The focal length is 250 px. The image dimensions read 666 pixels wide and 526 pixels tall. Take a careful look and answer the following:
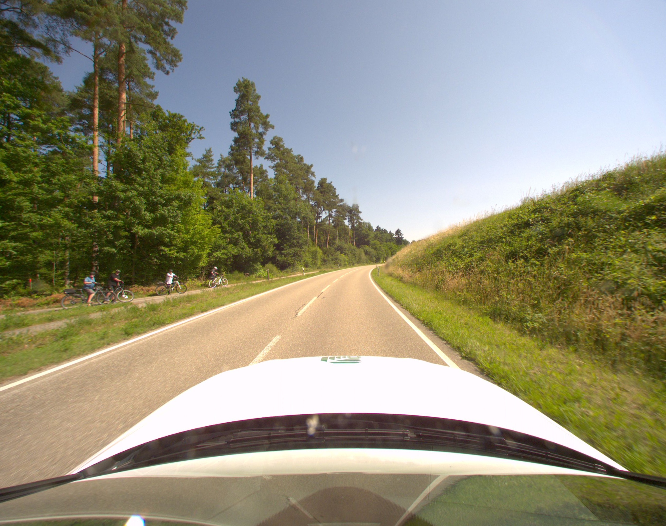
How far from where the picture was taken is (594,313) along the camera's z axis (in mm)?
4414

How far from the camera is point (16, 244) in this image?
12.0 meters

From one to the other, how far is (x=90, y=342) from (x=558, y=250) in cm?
1149

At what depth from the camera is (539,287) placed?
20.8 feet

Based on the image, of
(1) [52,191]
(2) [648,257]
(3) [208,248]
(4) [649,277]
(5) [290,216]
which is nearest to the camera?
(4) [649,277]

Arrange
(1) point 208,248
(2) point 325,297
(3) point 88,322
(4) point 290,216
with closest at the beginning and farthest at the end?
1. (3) point 88,322
2. (2) point 325,297
3. (1) point 208,248
4. (4) point 290,216

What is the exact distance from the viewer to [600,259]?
5.44 meters

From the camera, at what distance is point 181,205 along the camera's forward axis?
58.8 feet

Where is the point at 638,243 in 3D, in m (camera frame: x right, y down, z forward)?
(6.86, -0.42, 5.69)

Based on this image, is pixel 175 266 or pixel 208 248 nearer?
pixel 175 266

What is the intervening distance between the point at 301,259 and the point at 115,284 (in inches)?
1336

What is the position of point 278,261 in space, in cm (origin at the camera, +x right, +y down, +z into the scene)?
(-956, 0, 4029)

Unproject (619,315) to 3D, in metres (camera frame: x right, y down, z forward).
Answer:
(5.14, 0.97, 4.54)

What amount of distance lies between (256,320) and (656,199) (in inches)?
427

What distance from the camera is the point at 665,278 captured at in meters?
4.32

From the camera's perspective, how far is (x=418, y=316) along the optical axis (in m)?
6.73

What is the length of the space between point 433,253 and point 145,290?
2006 cm

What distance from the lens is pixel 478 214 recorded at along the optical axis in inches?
715

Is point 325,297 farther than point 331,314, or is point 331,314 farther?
point 325,297

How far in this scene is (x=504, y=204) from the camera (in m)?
15.9

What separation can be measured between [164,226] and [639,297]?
2319 centimetres

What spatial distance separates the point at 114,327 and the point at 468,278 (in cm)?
1151

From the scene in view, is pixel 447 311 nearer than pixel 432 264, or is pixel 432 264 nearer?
pixel 447 311
